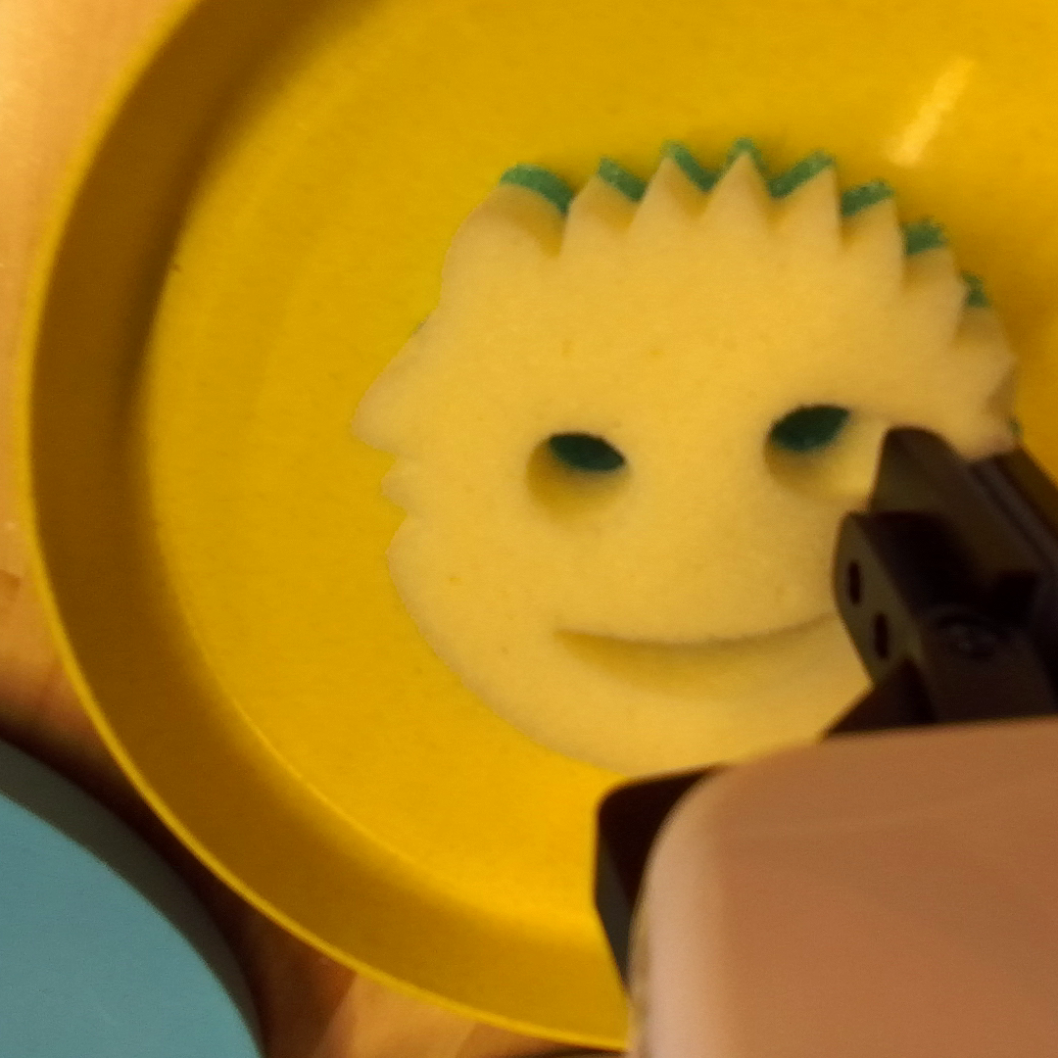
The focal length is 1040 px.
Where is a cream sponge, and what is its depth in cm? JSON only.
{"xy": [651, 550], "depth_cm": 16.2}
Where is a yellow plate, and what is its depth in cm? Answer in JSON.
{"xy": [250, 608], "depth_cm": 21.6}
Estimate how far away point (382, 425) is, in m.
0.160
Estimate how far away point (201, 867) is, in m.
0.256
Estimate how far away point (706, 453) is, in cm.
15.4
